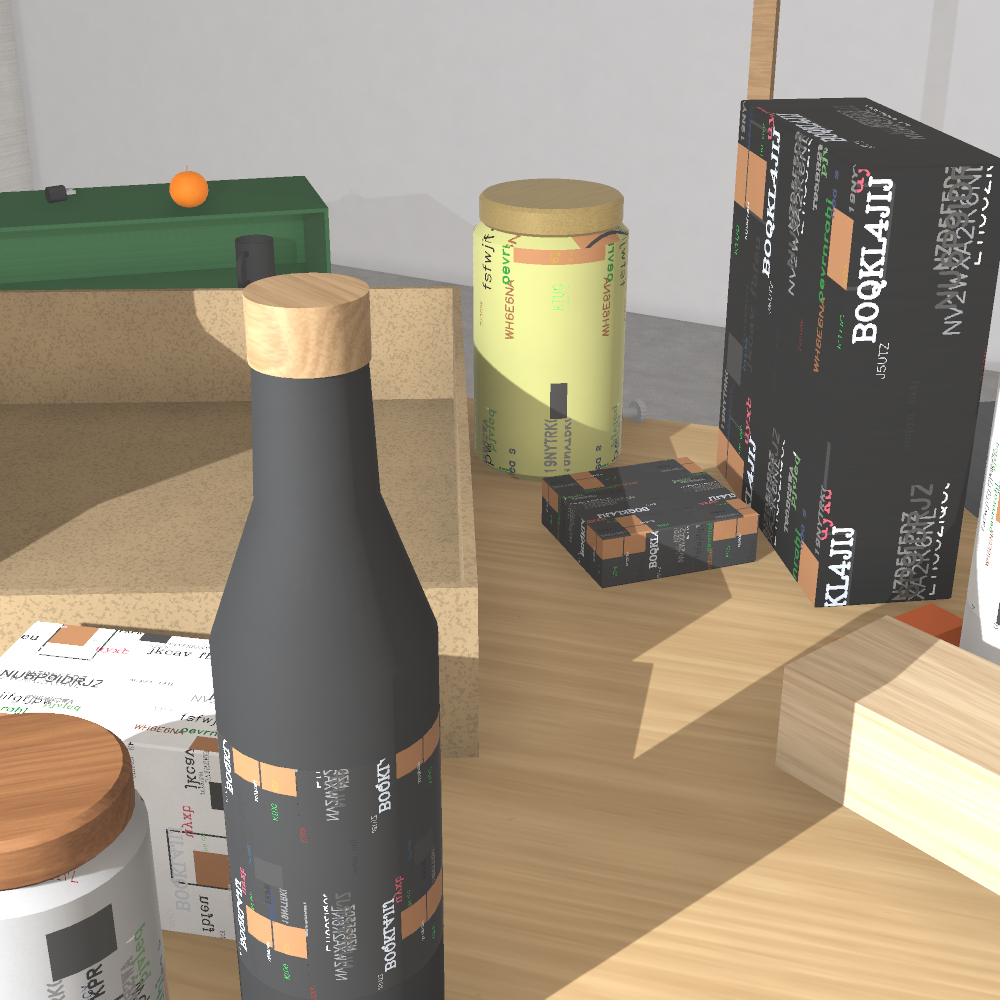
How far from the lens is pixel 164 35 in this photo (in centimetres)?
474.1

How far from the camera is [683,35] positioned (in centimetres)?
389.5

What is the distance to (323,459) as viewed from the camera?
0.354 m

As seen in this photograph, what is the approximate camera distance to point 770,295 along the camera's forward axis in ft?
2.394

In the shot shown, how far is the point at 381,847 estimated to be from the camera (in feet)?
1.270

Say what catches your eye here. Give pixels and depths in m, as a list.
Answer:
- box (648,521): 0.715 m

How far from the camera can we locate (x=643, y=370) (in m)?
3.806

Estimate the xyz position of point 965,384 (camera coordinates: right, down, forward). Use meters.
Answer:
(0.206, -0.051, 0.654)

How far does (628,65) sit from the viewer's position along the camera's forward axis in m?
4.000

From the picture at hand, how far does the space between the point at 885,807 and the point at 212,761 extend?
9.59 inches

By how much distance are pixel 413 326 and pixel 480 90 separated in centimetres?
350.0

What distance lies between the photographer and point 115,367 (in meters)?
0.920

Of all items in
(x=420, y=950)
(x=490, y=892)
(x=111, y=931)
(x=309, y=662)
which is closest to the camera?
(x=309, y=662)

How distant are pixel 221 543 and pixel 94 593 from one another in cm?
20.3

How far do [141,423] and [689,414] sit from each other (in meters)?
2.710

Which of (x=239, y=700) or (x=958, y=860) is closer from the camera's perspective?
(x=239, y=700)

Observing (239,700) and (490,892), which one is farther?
(490,892)

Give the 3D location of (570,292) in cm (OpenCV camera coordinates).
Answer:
(3.7, -10.9, 77.4)
